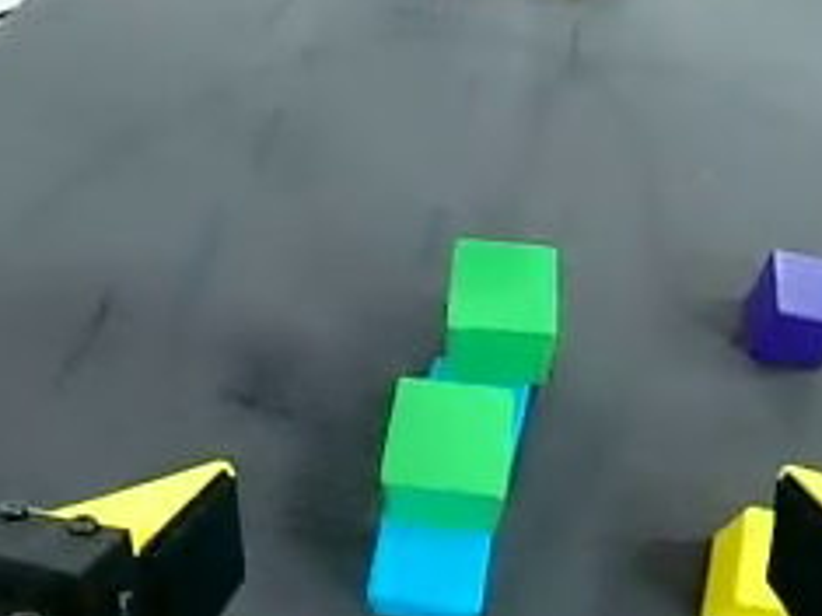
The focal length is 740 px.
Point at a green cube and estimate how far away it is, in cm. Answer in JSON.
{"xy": [505, 299], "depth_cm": 20.5}
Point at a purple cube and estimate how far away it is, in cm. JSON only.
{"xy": [799, 313], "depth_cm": 24.5}
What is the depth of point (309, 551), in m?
0.207
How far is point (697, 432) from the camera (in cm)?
24.5
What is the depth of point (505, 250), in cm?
21.7
